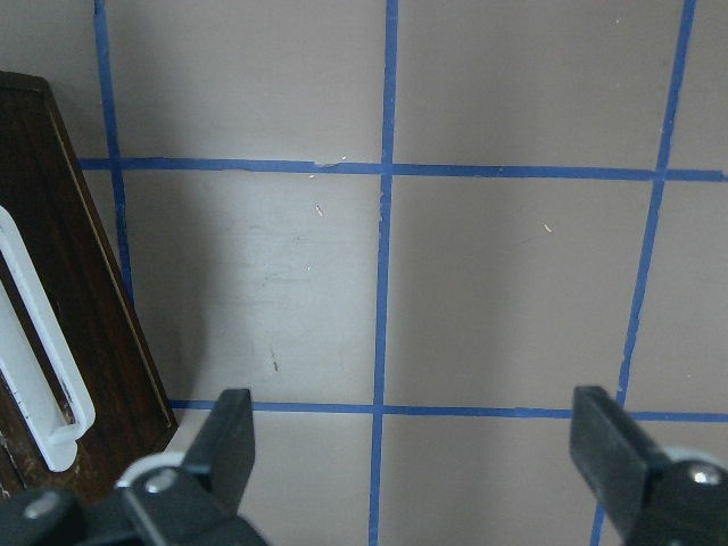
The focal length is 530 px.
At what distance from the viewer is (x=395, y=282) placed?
0.491 m

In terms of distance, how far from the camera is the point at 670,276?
1.593ft

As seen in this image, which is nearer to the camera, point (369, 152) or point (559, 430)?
point (369, 152)

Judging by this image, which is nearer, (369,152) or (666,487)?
(666,487)

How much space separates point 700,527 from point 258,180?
1.402 ft

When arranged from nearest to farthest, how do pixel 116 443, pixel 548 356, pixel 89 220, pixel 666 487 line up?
pixel 666 487 → pixel 116 443 → pixel 89 220 → pixel 548 356

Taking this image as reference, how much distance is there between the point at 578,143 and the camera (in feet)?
1.486

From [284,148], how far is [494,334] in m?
0.257

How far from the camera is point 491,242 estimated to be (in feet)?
1.571

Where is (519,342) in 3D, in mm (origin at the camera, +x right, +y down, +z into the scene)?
(139, 68, 506)

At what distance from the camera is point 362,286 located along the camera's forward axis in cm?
49.3

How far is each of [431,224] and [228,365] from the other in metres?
0.238

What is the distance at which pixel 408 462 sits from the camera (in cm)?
54.6

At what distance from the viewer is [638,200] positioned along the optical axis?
466 millimetres

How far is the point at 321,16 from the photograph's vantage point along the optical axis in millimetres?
428

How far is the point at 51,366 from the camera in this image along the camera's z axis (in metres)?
0.370

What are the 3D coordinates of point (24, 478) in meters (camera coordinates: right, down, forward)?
(-0.219, 0.130, 0.333)

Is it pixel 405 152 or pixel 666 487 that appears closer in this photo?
pixel 666 487

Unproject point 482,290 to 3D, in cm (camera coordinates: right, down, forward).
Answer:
(10.2, 1.8, 49.2)

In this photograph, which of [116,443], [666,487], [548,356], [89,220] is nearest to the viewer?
[666,487]

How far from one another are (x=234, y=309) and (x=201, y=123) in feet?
0.558

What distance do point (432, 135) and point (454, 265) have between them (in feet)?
0.384

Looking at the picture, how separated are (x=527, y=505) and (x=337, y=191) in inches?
15.06
